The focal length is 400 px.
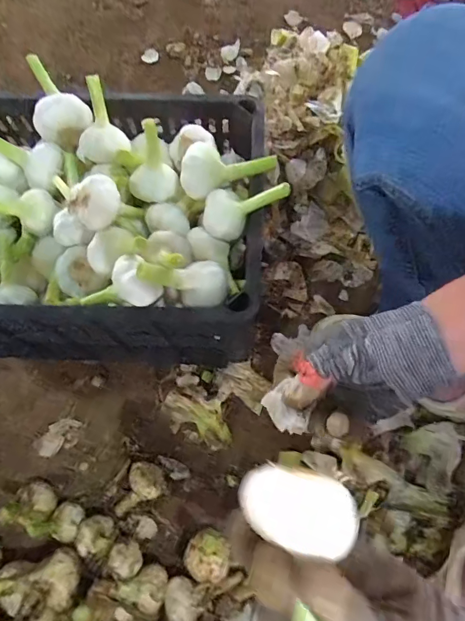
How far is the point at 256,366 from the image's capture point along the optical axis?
60.8 centimetres

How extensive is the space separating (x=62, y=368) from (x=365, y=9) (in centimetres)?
98.0

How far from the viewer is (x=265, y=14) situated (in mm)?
928

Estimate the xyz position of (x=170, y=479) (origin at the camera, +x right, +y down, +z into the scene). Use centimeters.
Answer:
(-8.7, 23.8, 56.1)

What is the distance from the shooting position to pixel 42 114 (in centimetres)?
45.1

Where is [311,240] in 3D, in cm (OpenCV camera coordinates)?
(12.7, -11.3, 63.9)

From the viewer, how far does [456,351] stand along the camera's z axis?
0.271m

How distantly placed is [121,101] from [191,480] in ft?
1.684

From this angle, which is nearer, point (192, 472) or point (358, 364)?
point (358, 364)

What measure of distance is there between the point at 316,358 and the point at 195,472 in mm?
371

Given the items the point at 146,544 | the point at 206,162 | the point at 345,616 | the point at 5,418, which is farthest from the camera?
the point at 5,418

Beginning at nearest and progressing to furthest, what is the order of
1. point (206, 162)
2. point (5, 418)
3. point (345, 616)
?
1. point (345, 616)
2. point (206, 162)
3. point (5, 418)

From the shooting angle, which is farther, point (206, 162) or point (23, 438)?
point (23, 438)

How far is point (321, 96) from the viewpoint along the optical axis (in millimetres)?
581

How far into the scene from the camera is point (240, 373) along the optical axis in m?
0.594

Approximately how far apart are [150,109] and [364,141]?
0.310 metres

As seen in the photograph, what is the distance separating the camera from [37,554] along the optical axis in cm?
54.8

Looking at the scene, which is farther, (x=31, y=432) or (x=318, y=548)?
(x=31, y=432)

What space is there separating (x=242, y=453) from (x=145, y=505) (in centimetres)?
15.2

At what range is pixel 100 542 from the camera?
1.529 feet

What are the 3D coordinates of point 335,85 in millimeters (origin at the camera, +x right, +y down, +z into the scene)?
(149, -324, 575)

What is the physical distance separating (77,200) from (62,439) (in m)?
0.357

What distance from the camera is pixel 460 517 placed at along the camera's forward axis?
0.516 metres
